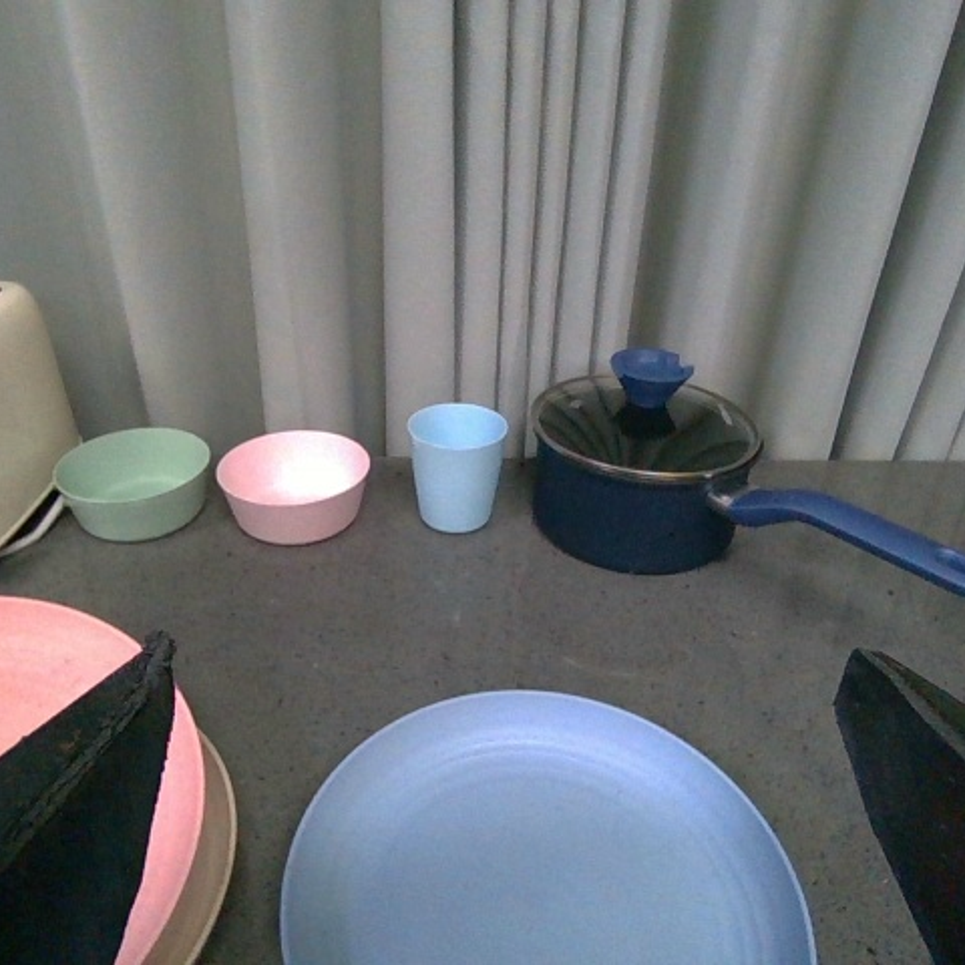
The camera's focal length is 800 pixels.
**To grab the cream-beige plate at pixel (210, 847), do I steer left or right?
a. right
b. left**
b

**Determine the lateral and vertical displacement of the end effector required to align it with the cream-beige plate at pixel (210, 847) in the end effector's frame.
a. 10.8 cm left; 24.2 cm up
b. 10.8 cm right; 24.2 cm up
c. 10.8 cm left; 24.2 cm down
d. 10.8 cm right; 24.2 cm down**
c

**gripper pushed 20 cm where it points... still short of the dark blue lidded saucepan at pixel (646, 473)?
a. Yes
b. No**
a

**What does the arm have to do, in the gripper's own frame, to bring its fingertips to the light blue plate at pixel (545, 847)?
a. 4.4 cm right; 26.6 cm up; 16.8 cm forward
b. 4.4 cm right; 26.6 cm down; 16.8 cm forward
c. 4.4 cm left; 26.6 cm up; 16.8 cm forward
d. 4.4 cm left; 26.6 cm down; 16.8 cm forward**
b

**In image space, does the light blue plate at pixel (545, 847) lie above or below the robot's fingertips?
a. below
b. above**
a

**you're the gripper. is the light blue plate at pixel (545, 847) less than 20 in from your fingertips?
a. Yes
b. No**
a

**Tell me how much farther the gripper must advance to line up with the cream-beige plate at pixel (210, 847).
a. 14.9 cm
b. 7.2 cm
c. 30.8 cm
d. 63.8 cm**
a

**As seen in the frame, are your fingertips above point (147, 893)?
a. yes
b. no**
a

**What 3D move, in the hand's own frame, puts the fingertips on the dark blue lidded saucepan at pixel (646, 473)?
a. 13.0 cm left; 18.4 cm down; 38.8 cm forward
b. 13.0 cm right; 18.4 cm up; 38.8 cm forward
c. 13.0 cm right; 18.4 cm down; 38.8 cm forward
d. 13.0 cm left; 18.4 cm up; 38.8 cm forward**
c

